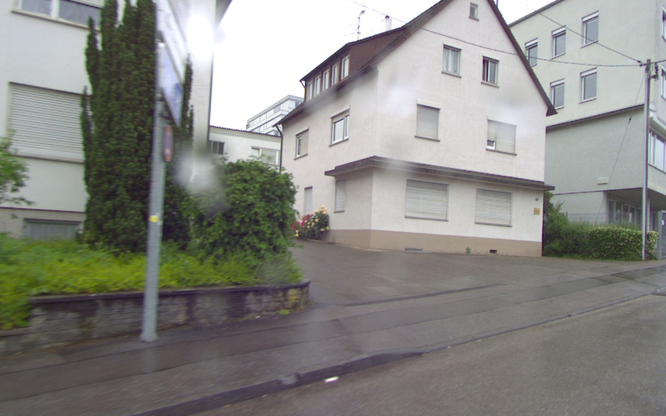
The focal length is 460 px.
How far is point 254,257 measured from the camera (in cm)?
711

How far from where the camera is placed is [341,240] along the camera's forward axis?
1997 cm

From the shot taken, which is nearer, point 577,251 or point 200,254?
point 200,254

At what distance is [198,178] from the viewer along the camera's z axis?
736cm

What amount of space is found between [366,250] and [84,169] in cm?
1061

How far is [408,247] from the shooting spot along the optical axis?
1874 cm

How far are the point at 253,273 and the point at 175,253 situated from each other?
1259 millimetres

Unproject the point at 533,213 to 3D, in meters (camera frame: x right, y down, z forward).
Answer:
(9.34, 0.27, 21.87)

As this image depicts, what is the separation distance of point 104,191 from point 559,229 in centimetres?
2216

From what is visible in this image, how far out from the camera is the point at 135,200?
27.2 ft

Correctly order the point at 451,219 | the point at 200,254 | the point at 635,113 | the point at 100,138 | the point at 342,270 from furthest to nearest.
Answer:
the point at 635,113 > the point at 451,219 > the point at 342,270 > the point at 100,138 > the point at 200,254

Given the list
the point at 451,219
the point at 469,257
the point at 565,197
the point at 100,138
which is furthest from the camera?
the point at 565,197

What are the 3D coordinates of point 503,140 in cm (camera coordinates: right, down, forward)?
(766, -293, 2122)

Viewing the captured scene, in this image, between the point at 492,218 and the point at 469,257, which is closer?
the point at 469,257

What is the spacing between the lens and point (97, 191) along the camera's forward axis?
7.44 metres

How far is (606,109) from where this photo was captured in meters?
25.7

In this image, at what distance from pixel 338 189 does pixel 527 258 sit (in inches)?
321

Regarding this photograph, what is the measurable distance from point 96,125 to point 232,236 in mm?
3037

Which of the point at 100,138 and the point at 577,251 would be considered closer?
the point at 100,138

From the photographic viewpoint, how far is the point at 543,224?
2207 cm

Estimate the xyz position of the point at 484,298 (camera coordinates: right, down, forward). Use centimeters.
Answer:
(293, 169, 900)

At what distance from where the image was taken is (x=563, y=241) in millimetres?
22821

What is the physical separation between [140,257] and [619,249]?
20646mm
